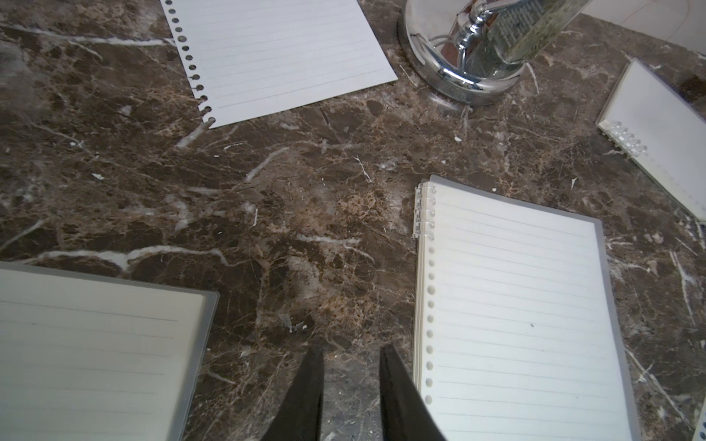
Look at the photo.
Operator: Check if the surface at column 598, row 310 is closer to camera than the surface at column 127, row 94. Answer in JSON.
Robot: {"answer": false}
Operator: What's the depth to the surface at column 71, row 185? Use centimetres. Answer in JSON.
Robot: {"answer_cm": 16}
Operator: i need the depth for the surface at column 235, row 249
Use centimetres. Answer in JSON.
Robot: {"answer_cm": 17}
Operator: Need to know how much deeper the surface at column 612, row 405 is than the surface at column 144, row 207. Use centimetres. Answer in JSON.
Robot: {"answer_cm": 3}
